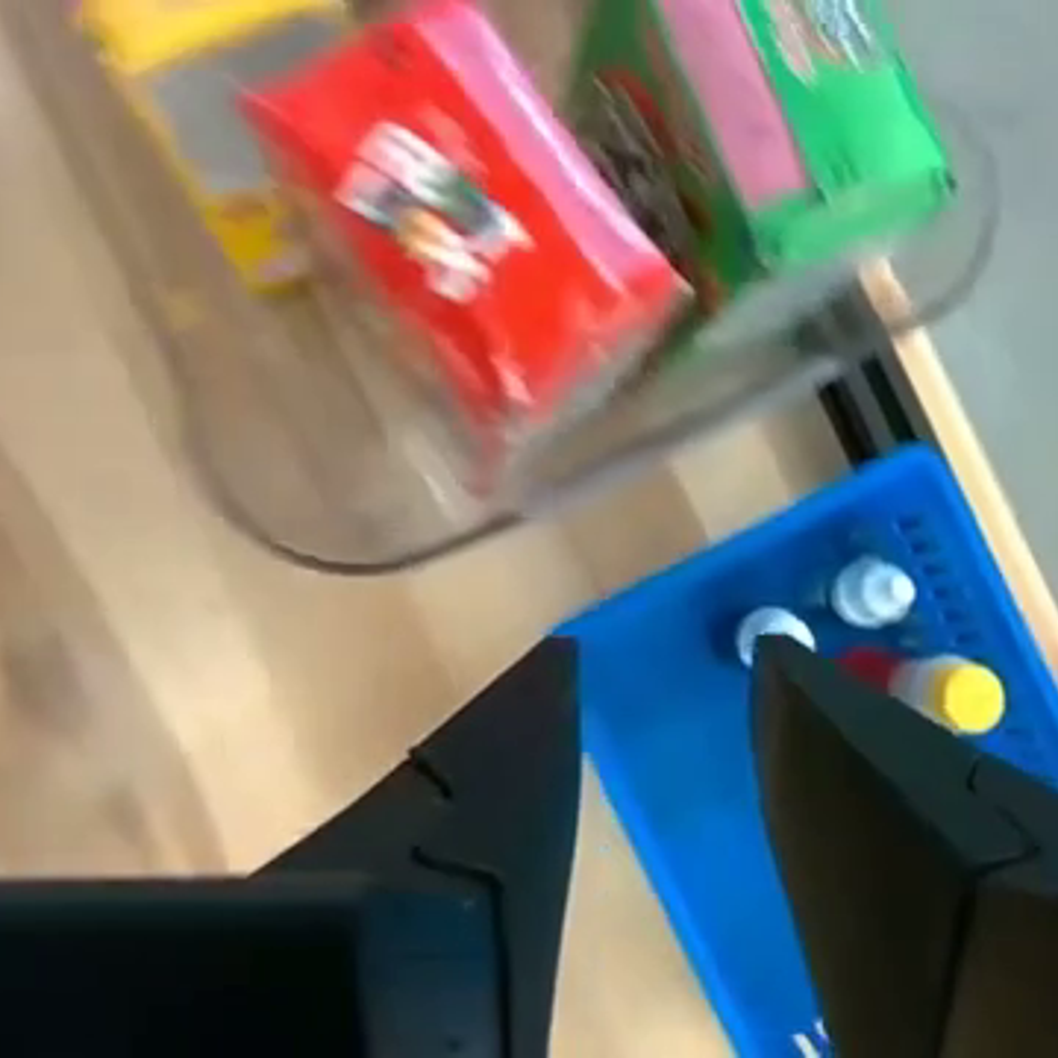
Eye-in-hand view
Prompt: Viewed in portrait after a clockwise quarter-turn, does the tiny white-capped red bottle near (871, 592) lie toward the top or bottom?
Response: bottom

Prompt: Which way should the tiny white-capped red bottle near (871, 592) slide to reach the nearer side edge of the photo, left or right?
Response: right

